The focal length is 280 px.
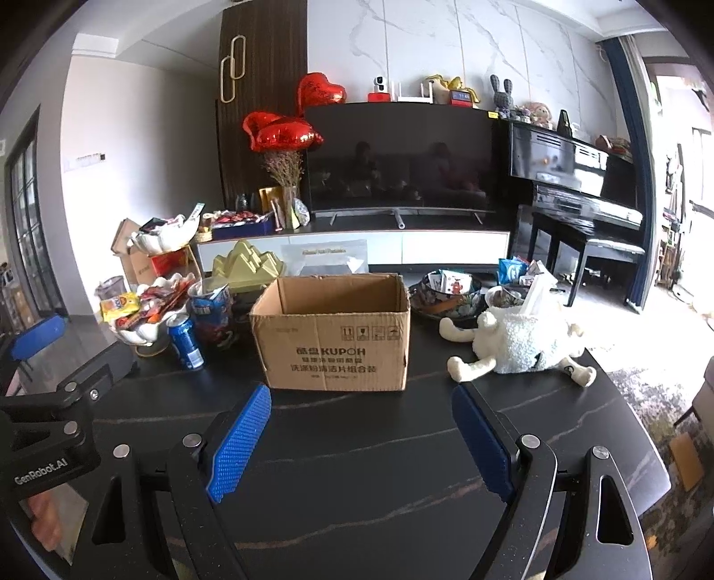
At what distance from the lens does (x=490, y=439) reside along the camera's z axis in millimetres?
77

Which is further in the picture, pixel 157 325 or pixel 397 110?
pixel 397 110

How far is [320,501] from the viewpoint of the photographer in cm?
27.8

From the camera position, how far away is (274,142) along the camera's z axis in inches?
48.82

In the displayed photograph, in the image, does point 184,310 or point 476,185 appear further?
point 476,185

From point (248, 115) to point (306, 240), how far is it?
94.5 cm

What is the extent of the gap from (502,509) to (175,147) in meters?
3.638

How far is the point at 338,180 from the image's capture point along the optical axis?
5.238 feet

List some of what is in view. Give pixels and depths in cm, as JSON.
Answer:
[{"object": "table", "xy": [357, 491], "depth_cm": 29.1}]

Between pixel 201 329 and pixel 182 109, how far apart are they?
3344 millimetres

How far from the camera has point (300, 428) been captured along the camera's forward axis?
1.252 ft

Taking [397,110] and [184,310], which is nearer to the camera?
[184,310]

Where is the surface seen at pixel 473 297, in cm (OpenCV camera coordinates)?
(25.3, -2.1, 58.5)

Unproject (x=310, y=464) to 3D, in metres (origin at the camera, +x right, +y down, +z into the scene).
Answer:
(-0.069, 0.215, 0.327)

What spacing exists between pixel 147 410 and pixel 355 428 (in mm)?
402

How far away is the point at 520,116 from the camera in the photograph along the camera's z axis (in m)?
1.272

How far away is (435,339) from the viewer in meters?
0.561

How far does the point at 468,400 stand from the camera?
0.099m
